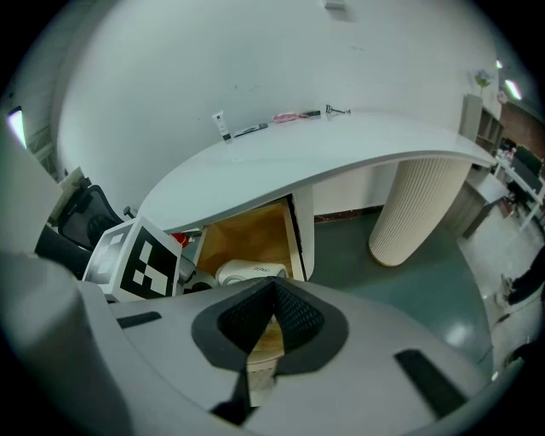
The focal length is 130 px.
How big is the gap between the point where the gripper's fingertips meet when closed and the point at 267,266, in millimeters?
83

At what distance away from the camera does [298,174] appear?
13.1 cm

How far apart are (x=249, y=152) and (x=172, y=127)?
0.71m

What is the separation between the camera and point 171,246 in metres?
0.11

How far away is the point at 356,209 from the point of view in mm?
857

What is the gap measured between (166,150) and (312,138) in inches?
34.86

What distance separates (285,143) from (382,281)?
2.796 feet

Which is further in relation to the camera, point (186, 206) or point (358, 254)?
point (358, 254)

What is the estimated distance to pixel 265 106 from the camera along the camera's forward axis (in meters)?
0.48

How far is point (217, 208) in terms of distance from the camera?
127 millimetres

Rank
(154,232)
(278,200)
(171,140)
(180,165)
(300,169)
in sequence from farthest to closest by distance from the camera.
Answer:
(171,140) → (180,165) → (278,200) → (300,169) → (154,232)

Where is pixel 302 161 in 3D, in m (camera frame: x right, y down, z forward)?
(0.036, -0.070, 0.152)

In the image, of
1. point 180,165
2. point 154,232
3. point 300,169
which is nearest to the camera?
point 154,232

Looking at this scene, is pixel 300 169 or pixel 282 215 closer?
pixel 300 169

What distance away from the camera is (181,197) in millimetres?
179

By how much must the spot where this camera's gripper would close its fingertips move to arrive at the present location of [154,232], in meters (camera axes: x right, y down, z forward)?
(-0.104, -0.039, -0.012)

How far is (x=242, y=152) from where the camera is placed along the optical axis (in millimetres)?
255

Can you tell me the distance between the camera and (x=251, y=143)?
303mm

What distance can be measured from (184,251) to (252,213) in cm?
132.2

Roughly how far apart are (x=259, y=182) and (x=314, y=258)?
2.486ft

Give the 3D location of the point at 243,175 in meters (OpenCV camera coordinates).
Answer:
(-0.041, -0.056, 0.167)

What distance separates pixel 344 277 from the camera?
65.0cm

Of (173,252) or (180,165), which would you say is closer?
(173,252)

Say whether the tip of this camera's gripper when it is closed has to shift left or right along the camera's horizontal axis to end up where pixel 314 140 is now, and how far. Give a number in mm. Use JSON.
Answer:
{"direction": "right", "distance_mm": 79}

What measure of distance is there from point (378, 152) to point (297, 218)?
0.680 ft

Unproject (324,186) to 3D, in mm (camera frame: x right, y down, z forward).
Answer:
(316, -187, 757)

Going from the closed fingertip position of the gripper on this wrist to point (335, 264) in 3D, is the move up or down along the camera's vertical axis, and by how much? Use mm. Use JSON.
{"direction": "down", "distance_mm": 236}
